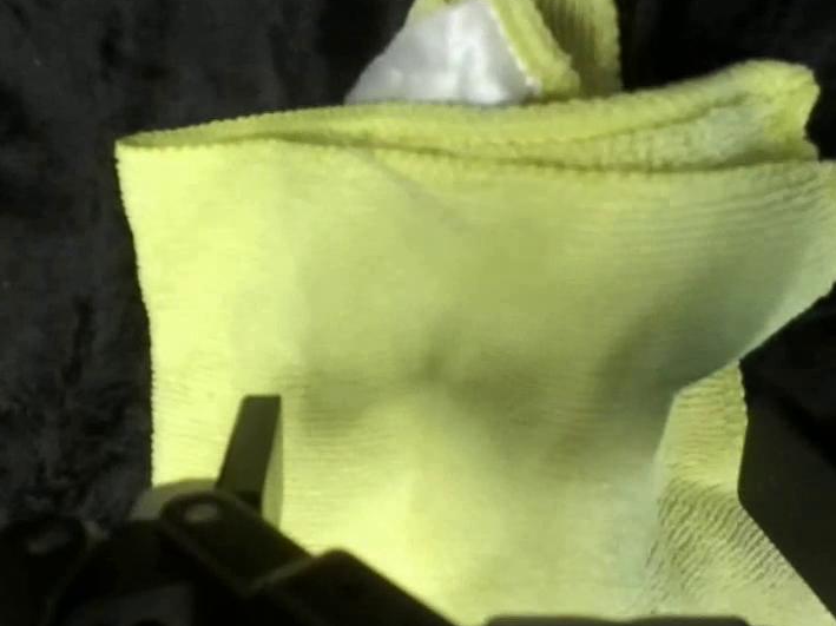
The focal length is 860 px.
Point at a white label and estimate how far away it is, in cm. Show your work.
Position in the image: (448, 54)
Endpoints: (441, 102), (442, 9)
Apparent span = sqrt((442 - 441)^2 + (102 - 9)^2) = 93 px
Real span ≈ 1.5 cm
Depth = focal length * real span / apparent span = 860 * 1.5 / 93 = 13.9 cm
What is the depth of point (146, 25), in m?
0.17
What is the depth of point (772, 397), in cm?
15.3
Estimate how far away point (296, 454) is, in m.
0.18
